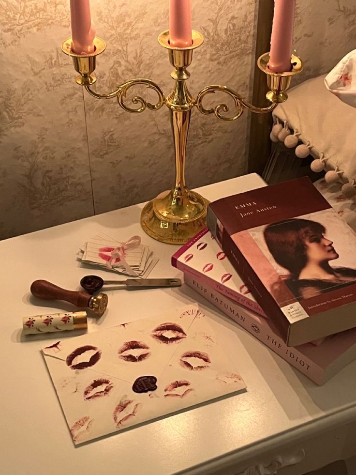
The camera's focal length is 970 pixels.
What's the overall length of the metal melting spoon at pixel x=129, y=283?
11.2 cm.
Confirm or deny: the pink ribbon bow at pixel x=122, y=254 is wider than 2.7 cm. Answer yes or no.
Yes.
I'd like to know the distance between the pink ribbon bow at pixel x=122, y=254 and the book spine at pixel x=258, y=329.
19.3 cm.
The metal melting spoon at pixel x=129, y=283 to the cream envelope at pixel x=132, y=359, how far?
11.2 cm.
